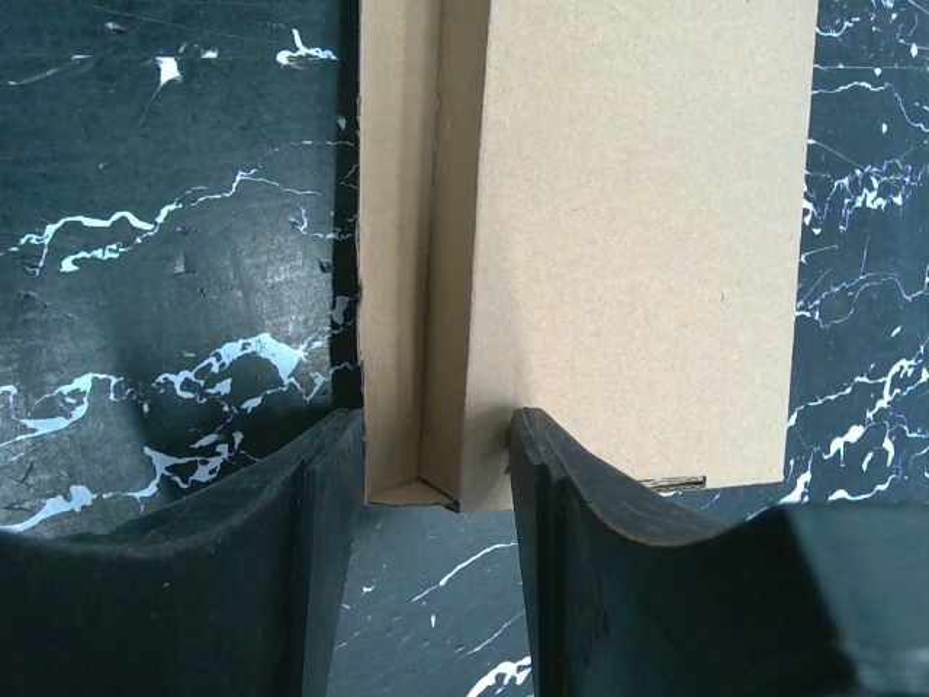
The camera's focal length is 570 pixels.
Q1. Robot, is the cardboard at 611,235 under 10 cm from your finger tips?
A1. yes

